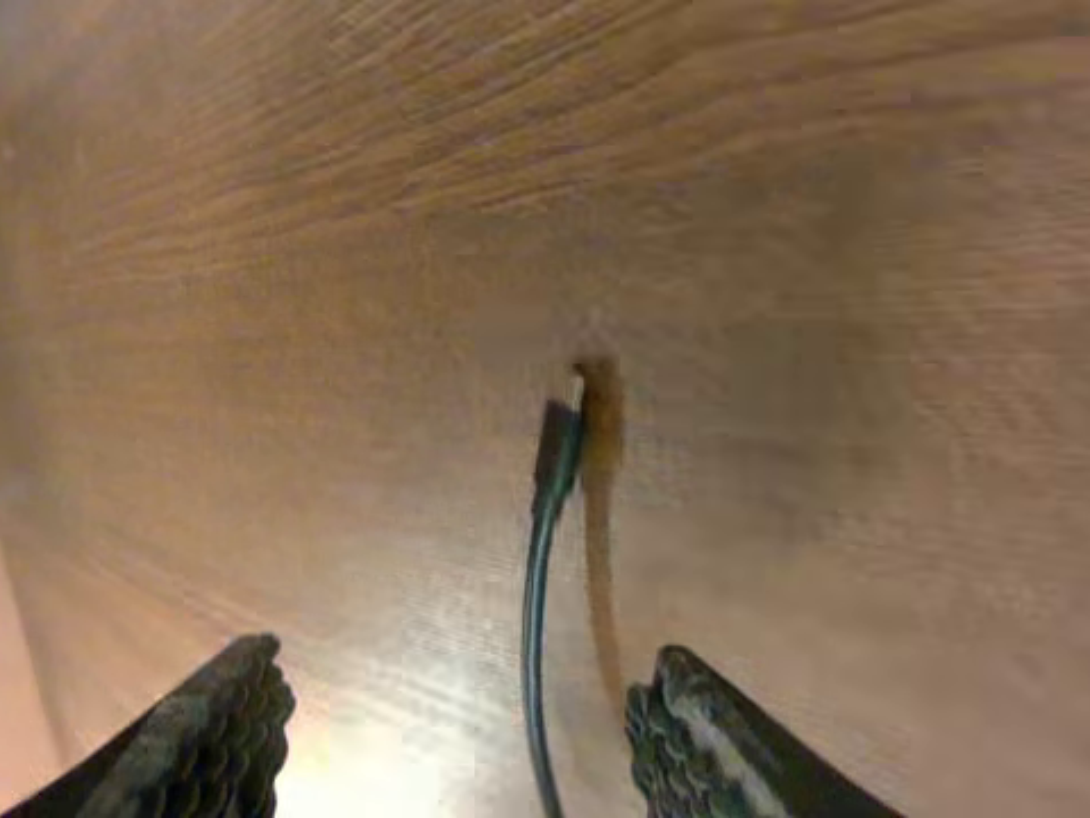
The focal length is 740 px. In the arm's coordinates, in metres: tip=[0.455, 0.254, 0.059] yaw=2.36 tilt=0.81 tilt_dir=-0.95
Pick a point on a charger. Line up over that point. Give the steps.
Charger: pixel (539, 566)
Spot straight below the gripper: (718, 520)
Gap right in the image ≈ -0.040 m
Gap up in the image ≈ -0.024 m
Image right, in the arm's axes = (cos(yaw), sin(yaw)) = (cos(2.36), sin(2.36)) = (-0.710, 0.704)
Image up, in the arm's axes = (-sin(yaw), cos(yaw)) = (-0.704, -0.710)
Move = gap right × image right + gap up × image up = -0.040 × (-0.710, 0.704) + (-0.024) × (-0.704, -0.710) = (0.045, -0.011) m
Goal = tip + move = (0.455, 0.254) + (0.045, -0.011) = (0.500, 0.243) m
Distance to move = √(0.045² + (-0.011)²) = 0.046 m
Lined up before the move (within 0.02 m)? 0.046 ≥ 0.02, so no
